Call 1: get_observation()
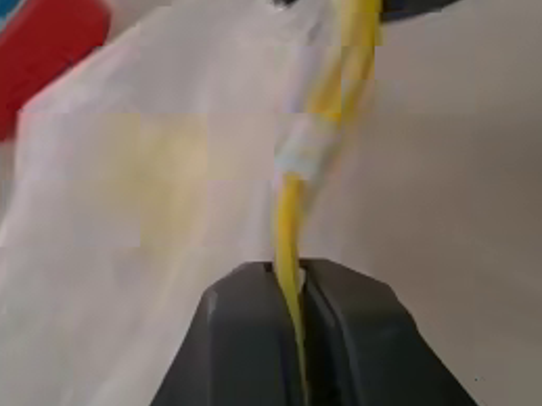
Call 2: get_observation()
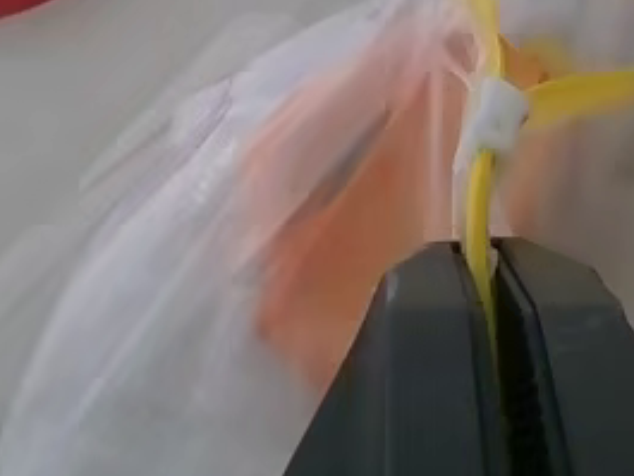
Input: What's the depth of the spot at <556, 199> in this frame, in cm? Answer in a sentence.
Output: The camera sees the spot at <556, 199> at a depth of 21.7 cm.
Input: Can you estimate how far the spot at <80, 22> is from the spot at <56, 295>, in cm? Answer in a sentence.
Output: In the real scene, the spot at <56, 295> and the spot at <80, 22> are separated by 19.9 cm, point to point.
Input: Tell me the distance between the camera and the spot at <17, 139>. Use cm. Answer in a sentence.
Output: Looking through the camera, the spot at <17, 139> is about 37.1 cm away.
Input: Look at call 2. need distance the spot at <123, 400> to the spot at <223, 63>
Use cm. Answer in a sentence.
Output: The estimated distance from the spot at <223, 63> to the spot at <123, 400> is 15.5 cm.
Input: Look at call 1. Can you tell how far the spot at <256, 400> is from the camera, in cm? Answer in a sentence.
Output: The distance from the camera to the spot at <256, 400> comes out to 6.8 cm.
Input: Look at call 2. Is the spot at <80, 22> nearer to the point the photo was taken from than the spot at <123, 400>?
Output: no
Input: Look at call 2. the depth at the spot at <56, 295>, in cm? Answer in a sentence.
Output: The distance between the lens and the spot at <56, 295> is 27.9 cm.
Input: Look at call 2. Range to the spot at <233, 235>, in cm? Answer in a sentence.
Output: In camera coordinates, the spot at <233, 235> has a depth of 24.1 cm.
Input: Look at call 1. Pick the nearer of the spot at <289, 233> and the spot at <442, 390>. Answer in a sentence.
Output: Of the spot at <289, 233> and the spot at <442, 390>, nearest the camera position is the spot at <442, 390>.
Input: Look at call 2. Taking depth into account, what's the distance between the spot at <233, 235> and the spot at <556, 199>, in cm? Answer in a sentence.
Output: From the spot at <233, 235> to the spot at <556, 199> it is 8.0 cm.
